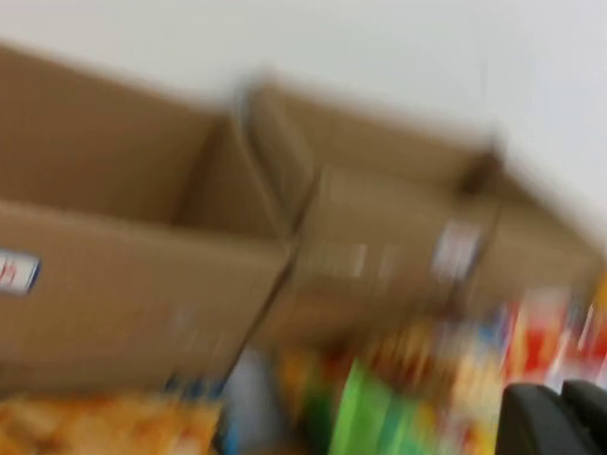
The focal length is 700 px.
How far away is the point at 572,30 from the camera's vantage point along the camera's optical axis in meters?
0.702

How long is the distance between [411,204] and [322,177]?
2.71 inches

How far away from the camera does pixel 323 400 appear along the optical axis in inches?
19.68

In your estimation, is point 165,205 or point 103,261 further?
point 165,205

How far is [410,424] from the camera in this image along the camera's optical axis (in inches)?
15.99

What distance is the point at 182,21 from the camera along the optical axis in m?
0.576

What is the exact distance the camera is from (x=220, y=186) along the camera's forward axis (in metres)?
0.563

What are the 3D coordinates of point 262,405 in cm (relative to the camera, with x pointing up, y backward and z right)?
(-13.4, -52.6, -3.1)

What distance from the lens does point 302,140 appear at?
2.122 ft

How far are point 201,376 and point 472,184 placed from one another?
15.05 inches

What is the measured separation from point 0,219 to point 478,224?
32.7cm

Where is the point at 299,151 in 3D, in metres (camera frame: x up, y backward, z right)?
(0.054, -0.501, -0.003)

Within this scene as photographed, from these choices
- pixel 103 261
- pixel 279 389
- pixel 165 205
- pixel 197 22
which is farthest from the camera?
pixel 165 205

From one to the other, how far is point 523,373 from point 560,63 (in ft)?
1.237

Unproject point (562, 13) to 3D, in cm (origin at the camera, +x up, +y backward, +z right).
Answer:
(20.1, -68.6, 24.2)

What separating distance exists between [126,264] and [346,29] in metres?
0.330

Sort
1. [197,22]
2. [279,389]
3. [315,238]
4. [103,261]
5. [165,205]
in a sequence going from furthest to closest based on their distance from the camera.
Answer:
1. [165,205]
2. [197,22]
3. [279,389]
4. [315,238]
5. [103,261]

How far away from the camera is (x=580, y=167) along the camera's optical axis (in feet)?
2.676

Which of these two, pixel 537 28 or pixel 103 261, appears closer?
pixel 103 261

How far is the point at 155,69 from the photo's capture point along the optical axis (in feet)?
1.939

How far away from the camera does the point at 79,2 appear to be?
1.784 feet

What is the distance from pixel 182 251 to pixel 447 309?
0.266 meters
